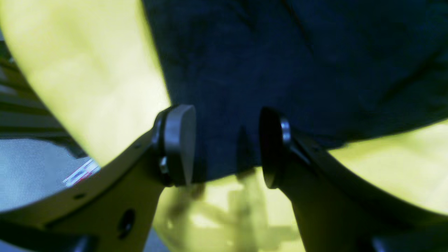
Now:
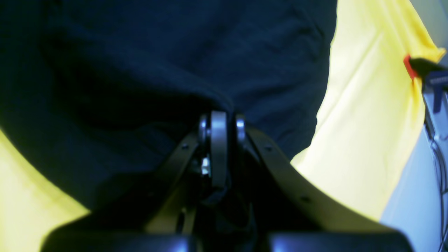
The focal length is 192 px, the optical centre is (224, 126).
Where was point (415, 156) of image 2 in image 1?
out of view
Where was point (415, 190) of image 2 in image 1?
out of view
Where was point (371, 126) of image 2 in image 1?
out of view
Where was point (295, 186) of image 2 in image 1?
on the gripper
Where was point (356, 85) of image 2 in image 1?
out of view
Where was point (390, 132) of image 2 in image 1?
out of view
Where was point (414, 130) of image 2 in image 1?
out of view
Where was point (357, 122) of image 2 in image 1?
out of view
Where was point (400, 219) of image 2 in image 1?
out of view
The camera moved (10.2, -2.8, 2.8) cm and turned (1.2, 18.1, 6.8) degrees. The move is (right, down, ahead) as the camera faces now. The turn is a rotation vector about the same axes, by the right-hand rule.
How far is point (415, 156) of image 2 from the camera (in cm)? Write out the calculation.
In image 1: out of view, so can't triangulate
Depth ≈ 38.6 cm
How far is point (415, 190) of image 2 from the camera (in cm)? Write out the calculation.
In image 1: out of view, so can't triangulate
Depth ≈ 37.7 cm
